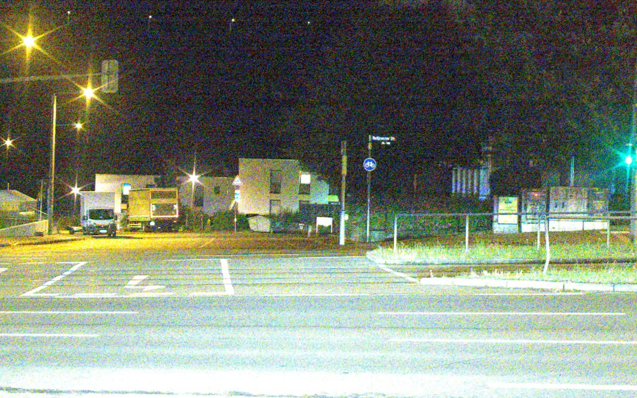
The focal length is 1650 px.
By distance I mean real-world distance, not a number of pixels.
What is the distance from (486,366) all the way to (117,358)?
339 centimetres

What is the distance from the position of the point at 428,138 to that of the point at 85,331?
40.8 metres

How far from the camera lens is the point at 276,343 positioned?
1669 centimetres

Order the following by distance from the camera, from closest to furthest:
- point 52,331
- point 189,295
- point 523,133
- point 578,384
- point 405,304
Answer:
point 578,384, point 52,331, point 405,304, point 189,295, point 523,133

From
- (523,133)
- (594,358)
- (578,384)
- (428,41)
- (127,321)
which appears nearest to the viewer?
(578,384)

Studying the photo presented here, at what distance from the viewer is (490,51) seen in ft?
186

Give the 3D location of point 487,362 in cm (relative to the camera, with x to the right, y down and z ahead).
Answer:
(157, 151, 1531)

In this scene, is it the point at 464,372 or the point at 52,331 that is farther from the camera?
the point at 52,331

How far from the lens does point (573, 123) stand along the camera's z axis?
51.4 metres

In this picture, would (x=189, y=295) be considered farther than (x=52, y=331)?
Yes

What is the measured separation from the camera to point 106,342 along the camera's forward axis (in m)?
16.6

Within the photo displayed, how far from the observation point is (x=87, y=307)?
21.6 metres

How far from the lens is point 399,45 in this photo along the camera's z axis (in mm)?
58629

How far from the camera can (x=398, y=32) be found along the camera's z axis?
2314 inches

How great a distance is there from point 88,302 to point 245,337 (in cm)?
590

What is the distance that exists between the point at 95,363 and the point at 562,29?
3911 cm

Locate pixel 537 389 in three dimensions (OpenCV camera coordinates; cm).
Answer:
(177, 153, 1332)

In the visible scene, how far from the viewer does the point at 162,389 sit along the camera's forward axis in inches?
509

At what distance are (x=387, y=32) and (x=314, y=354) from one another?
43679 mm

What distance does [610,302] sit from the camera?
22.0m

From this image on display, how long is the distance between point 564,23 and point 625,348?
3661 centimetres

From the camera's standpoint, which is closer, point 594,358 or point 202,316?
point 594,358

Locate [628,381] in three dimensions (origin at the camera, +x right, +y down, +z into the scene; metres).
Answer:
(2.64, 1.54, 14.02)
